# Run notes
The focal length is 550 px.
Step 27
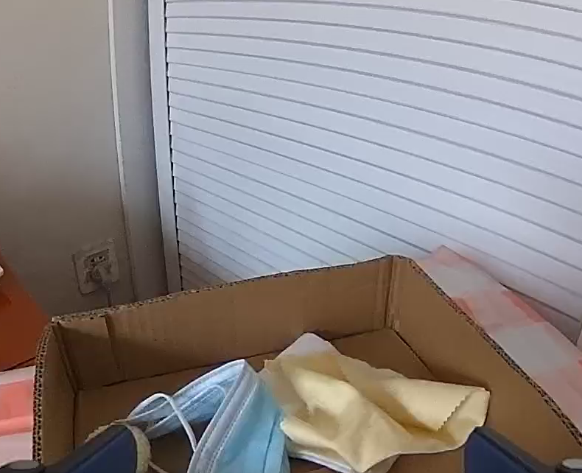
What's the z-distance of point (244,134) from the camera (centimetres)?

~75.6 cm

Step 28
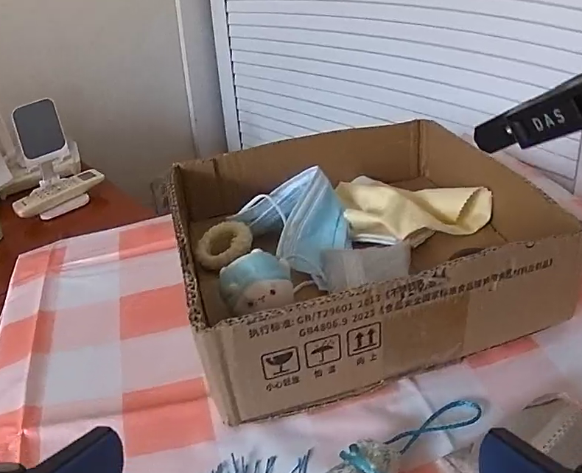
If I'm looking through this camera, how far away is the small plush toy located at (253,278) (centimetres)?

~33.2 cm

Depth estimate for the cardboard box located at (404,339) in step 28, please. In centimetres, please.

~30.5 cm

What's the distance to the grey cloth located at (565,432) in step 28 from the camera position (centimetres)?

~25.0 cm

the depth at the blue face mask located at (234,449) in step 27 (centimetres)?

~26.9 cm

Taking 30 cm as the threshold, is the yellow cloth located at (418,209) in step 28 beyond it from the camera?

yes

